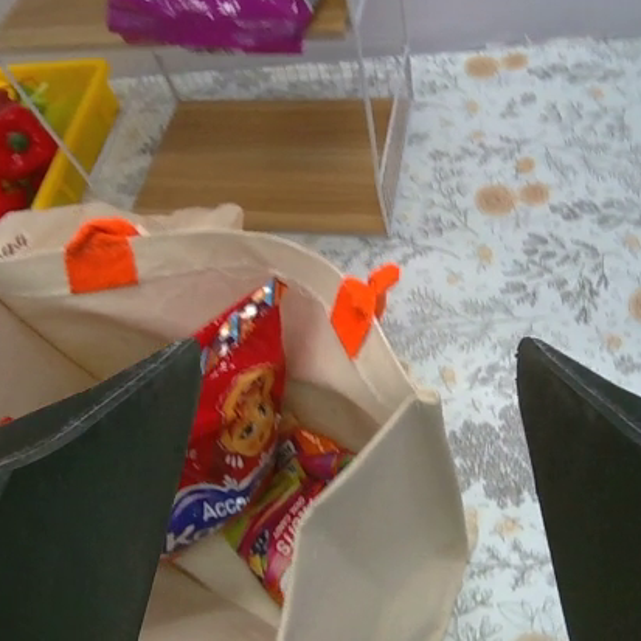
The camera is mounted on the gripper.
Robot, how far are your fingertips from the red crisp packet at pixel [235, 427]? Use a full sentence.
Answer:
From the end effector fingertips to the red crisp packet at pixel [235, 427] it is 23.6 cm.
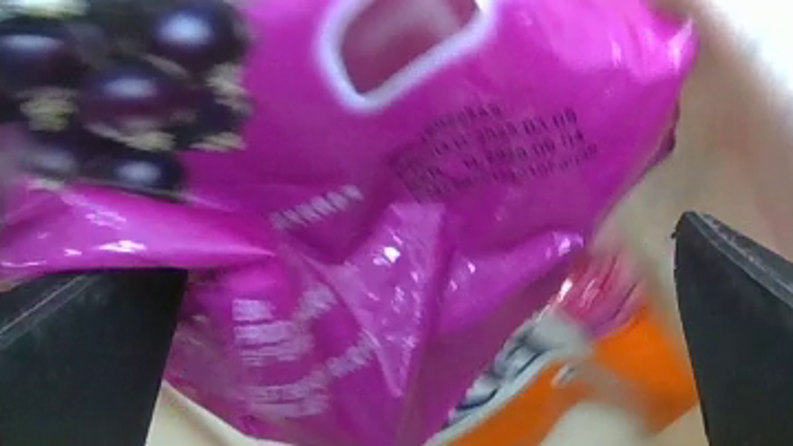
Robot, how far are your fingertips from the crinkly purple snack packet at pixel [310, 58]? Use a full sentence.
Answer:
From the end effector fingertips to the crinkly purple snack packet at pixel [310, 58] it is 4.9 cm.
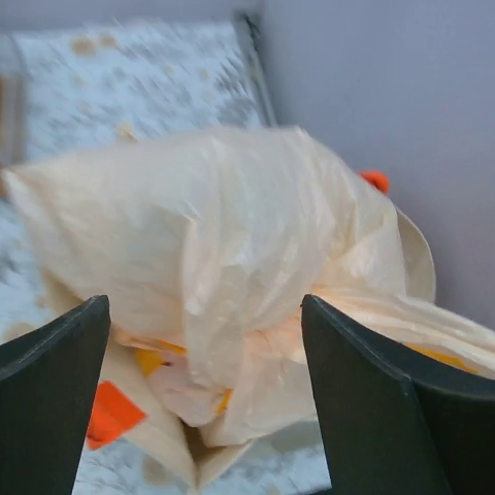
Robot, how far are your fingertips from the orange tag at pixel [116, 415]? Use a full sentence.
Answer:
From the end effector fingertips to the orange tag at pixel [116, 415] it is 14.6 cm.
